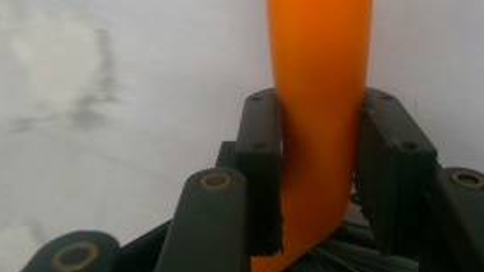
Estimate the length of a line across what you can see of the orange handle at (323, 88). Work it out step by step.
True size ≈ 2.1 cm
Edge pixels: (276, 86), (362, 90)
Size in pixels = √((362 - 276)² + (90 - 86)²) = 86 px
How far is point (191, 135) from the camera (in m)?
0.158
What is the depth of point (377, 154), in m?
0.083
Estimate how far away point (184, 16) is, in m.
0.160
